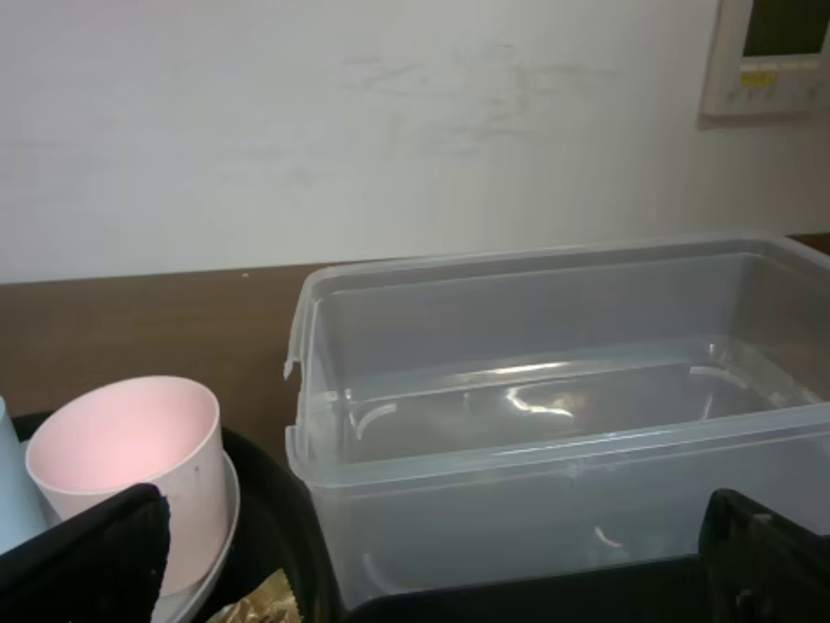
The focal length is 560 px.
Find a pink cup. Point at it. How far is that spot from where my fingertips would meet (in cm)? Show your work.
Where the fingertips would meet: at (429, 515), depth: about 9.5 cm
Pink cup: at (134, 433), depth: about 27.6 cm
Forward = object depth - fingertip depth = 27.6 - 9.5 = 18.1 cm
Right of the fingertips: about -14.7 cm
Down from the fingertips: about 2.6 cm
Distance = sqrt(forward^2 + right^2 + down^2) = sqrt(18.1^2 + (-14.7)^2 + 2.6^2) = 23.5 cm
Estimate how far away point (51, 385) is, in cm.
43.9
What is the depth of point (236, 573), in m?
0.277
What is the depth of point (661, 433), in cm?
21.4
